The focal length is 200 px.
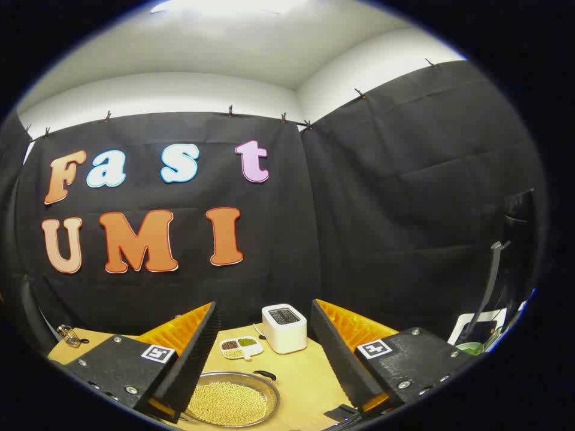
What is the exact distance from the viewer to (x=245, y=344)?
21.76 inches

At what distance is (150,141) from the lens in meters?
0.695

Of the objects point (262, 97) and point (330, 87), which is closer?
point (330, 87)

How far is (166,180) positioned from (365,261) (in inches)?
38.80

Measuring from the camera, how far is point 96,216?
20.59 inches

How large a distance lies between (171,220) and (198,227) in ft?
0.419

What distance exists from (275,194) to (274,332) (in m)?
0.721

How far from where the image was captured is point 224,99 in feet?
4.034

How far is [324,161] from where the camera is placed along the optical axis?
39.94 inches

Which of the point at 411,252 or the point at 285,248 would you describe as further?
the point at 285,248

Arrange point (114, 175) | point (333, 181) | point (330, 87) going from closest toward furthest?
point (114, 175)
point (333, 181)
point (330, 87)

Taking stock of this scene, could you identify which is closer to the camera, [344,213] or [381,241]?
[381,241]

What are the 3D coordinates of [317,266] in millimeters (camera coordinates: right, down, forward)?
(174, 315, 1027)

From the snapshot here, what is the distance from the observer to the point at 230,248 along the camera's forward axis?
0.819 meters

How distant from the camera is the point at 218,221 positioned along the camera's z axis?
0.811m

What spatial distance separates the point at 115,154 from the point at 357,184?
1177 mm

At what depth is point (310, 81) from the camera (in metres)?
1.481

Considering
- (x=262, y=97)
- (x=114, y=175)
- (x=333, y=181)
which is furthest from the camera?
(x=262, y=97)

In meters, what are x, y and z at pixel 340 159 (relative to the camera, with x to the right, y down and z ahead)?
(0.278, -0.323, 0.927)

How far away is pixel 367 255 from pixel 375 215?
0.666 feet

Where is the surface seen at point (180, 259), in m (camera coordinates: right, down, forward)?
(-0.445, 0.211, 0.700)

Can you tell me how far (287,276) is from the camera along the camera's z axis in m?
0.931

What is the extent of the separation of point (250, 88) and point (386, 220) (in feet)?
5.562
